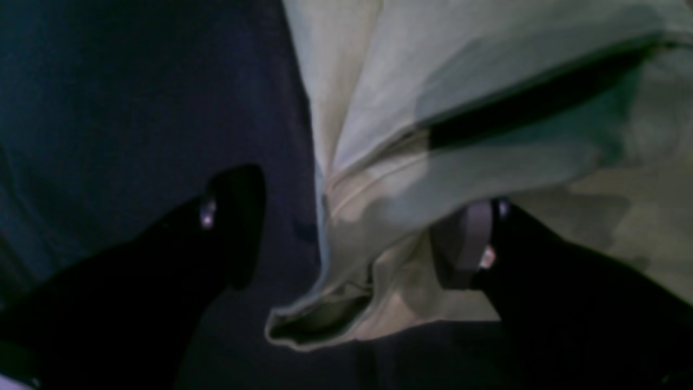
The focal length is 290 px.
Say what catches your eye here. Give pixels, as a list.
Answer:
- fabric [433, 108]

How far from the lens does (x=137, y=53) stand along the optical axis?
16.2 cm

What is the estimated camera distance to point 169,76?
0.538ft

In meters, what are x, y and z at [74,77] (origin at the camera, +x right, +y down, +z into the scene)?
(-0.168, -0.073, 0.175)

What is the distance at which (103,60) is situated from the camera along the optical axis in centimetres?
16.7

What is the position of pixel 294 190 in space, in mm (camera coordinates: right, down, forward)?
(-36, -5, 180)

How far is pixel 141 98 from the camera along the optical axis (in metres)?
0.173

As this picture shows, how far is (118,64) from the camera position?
166 mm

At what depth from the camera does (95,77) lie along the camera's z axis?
0.566 feet

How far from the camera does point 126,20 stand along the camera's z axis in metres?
0.156

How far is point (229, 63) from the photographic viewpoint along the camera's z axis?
0.510 feet
